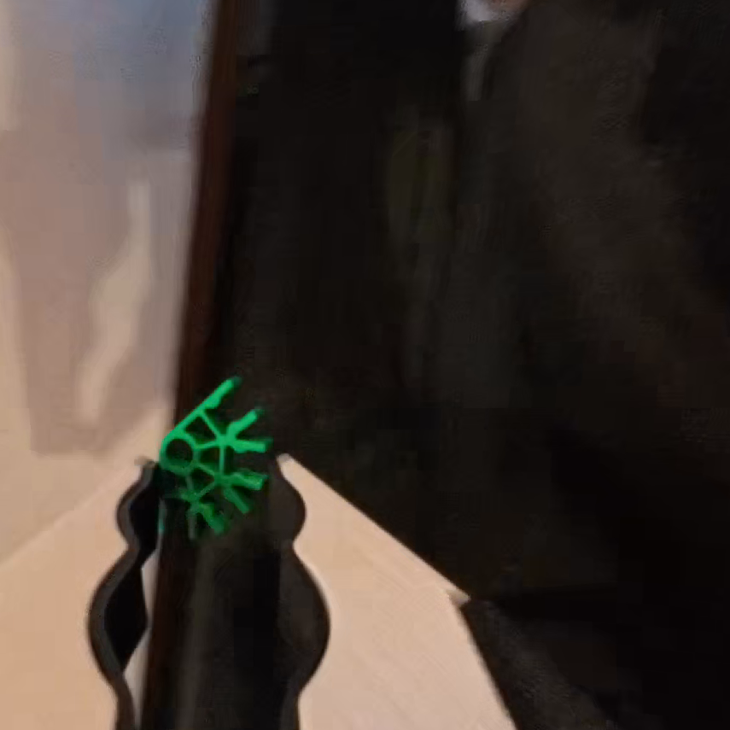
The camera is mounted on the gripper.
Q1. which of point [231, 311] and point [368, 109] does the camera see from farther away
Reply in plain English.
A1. Point [368, 109] lies farther out.

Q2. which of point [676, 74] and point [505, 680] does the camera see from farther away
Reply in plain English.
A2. Point [676, 74] lies farther out.

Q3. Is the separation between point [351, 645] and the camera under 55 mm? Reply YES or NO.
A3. NO

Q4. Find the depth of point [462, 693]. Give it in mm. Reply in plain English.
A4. 77 mm.

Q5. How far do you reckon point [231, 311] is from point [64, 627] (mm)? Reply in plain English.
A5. That's roughly 132 mm.

